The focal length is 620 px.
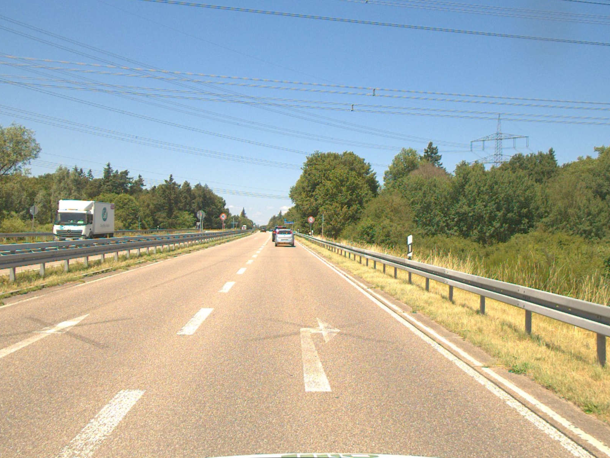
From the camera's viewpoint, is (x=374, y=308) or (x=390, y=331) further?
(x=374, y=308)

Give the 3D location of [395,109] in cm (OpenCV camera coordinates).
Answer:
(718, -905, 4887)

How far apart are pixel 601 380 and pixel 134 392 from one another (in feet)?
15.1

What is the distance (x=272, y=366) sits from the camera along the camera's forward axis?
22.9 ft

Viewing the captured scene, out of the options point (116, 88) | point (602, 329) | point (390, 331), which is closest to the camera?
point (602, 329)

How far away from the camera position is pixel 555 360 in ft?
23.1

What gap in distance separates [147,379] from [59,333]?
3.39 m

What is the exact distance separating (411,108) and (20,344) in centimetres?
4351

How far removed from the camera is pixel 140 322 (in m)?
10.0

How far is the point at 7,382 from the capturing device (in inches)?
239

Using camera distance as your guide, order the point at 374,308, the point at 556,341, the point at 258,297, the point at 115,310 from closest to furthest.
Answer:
the point at 556,341 → the point at 115,310 → the point at 374,308 → the point at 258,297

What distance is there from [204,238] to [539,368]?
47258 millimetres

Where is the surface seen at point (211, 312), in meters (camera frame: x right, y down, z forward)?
(-1.74, 1.47, 11.40)

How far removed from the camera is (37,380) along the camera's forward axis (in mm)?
6164

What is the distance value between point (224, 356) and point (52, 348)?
2338mm

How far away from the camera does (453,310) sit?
11.3m

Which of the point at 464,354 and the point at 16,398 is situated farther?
the point at 464,354

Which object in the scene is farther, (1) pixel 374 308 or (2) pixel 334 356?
(1) pixel 374 308

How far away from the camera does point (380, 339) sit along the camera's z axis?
344 inches

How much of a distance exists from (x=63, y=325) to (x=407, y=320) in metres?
5.64

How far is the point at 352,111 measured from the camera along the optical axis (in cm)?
4796

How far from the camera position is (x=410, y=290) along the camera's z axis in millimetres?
14762

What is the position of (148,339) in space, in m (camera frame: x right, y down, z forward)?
(-2.16, 1.45, 8.48)
